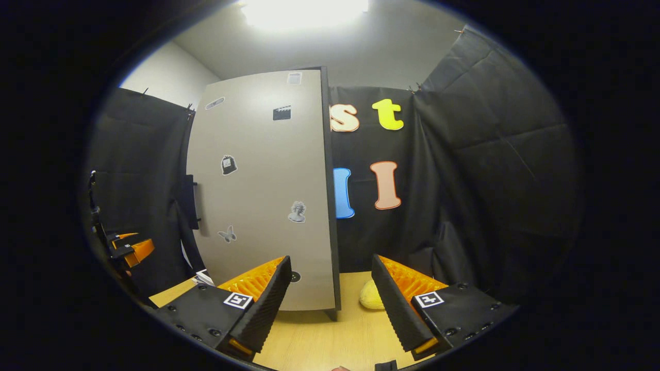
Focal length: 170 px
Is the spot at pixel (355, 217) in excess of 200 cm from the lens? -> no
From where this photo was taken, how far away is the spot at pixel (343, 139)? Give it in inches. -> 34.9 in
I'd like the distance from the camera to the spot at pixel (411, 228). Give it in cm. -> 83.8 cm
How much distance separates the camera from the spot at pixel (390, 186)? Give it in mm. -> 874 mm
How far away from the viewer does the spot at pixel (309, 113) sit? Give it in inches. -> 13.4 in
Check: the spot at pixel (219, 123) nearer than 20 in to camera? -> yes
